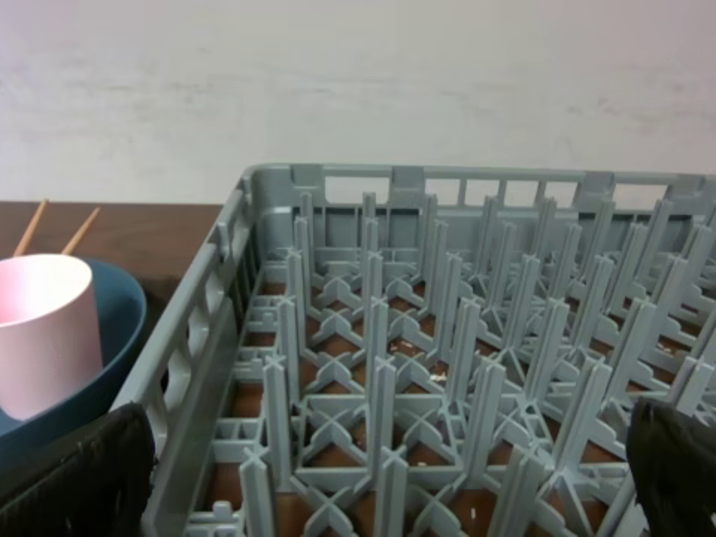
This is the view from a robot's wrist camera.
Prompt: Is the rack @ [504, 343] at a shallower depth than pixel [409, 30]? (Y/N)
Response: Y.

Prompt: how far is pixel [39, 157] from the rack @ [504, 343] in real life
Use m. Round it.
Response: 0.56

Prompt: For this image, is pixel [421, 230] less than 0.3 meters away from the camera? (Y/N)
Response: N.

